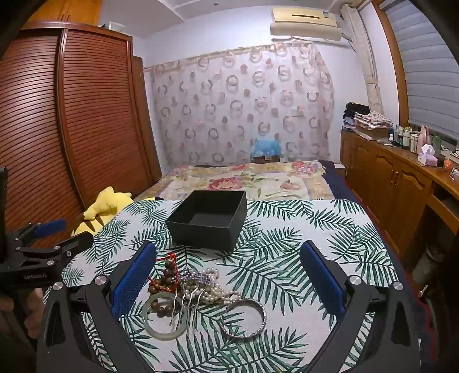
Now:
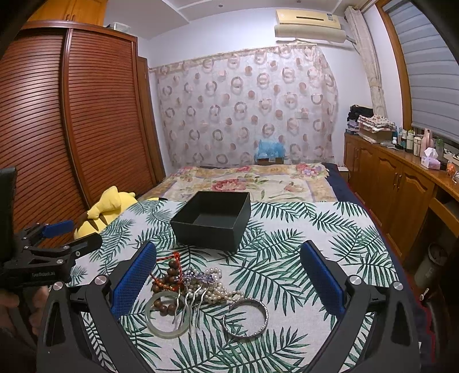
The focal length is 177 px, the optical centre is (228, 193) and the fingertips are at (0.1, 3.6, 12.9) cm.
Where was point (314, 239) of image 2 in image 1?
[313, 238]
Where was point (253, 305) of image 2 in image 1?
[250, 305]
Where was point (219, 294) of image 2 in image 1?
[216, 295]
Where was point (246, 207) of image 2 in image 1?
[242, 205]
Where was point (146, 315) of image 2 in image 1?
[143, 317]
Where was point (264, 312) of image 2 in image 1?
[262, 312]
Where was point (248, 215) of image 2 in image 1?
[244, 214]
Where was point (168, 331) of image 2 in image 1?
[166, 333]
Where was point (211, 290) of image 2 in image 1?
[208, 291]
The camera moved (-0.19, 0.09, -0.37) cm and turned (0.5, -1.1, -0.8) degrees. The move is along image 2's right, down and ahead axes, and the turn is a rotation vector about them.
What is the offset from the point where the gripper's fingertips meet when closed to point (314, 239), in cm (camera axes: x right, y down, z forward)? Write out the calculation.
Match in image 1: (313, 238)
Lens distortion: too large to triangulate
Depth: about 29.9 cm
Right of the camera: about 16.2 cm
Down from the camera: about 8.7 cm
Offset = (right, down, depth) - fingertips = (16.2, 8.7, 29.9) - (0.1, 3.6, 12.9) = (16.1, 5.1, 17.0) cm
Would the fingertips close on that exact spot? no
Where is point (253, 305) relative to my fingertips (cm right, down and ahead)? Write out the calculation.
Match in image 1: (250, 305)
Lens distortion: too large to triangulate
Depth: about 20.7 cm
Right of the camera: about 3.4 cm
Down from the camera: about 15.4 cm
Offset = (right, down, depth) - fingertips = (3.4, 15.4, 20.7) - (0.1, 3.6, 12.9) = (3.3, 11.8, 7.8) cm
Would the fingertips close on that exact spot? no
